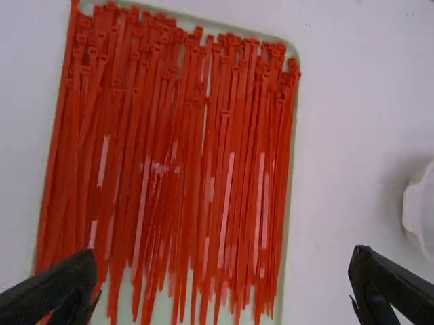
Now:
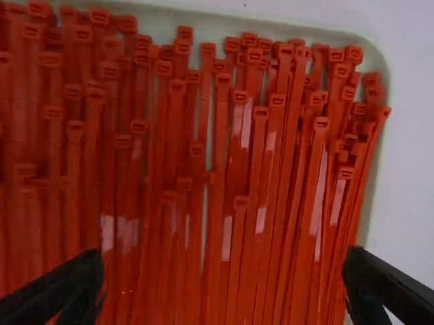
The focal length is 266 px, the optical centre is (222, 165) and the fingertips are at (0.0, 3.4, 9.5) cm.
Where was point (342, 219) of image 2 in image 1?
[281, 126]
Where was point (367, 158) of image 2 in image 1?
[291, 97]
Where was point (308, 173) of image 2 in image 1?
[260, 100]
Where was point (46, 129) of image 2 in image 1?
[130, 63]
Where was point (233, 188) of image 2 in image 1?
[221, 104]
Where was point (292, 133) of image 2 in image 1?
[252, 80]
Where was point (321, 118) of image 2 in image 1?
[265, 73]
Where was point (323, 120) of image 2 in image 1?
[266, 73]
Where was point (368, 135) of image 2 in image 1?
[290, 85]
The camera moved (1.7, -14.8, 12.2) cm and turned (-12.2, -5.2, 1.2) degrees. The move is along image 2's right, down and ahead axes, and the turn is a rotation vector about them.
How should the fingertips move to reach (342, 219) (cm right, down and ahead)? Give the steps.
In image 1: (281, 126)
Lens distortion: small
Corrected for the turn = (281, 126) rotated by (12.2, 5.2, -1.2) degrees = (310, 62)
Disparity in y = 62 - 219 = -157 px
Pixels from centre = 62 - 165 = -103 px
Depth = (focal length * move down - pixels from centre * move ahead) / disparity = (266 * (-14.8) - (-103) * 12.2) / (-157) = (-3936.8 - (-1256.6)) / (-157) = -2680.2 / (-157) = 17.1 cm
Right of the camera = (x - centre x) * depth / focal length = (342 - 222) * 17.1 / 266 = 7.7 cm
Down from the camera = (y - centre y) * depth / focal length = (219 - 165) * 17.1 / 266 = 3.5 cm
Offset = (right, down, depth) - fingertips = (7.7, 3.5, 17.1) - (0.0, 3.4, 9.5) = (7.7, 0.1, 7.6) cm
Would the fingertips close on that exact spot? no
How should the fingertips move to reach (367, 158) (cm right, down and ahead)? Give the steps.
In image 1: (291, 97)
Lens distortion: small
Corrected for the turn = (291, 97) rotated by (12.2, 5.2, -1.2) degrees = (322, 27)
Disparity in y = 27 - 158 = -131 px
Pixels from centre = 27 - 165 = -138 px
Depth = (focal length * move down - pixels from centre * move ahead) / disparity = (266 * (-14.8) - (-138) * 12.2) / (-131) = (-3936.8 - (-1683.6)) / (-131) = -2253.2 / (-131) = 17.2 cm
Right of the camera = (x - centre x) * depth / focal length = (367 - 222) * 17.2 / 266 = 9.4 cm
Down from the camera = (y - centre y) * depth / focal length = (158 - 165) * 17.2 / 266 = -0.5 cm
Offset = (right, down, depth) - fingertips = (9.4, -0.5, 17.2) - (0.0, 3.4, 9.5) = (9.4, -3.9, 7.7) cm
Would the fingertips close on that exact spot? no
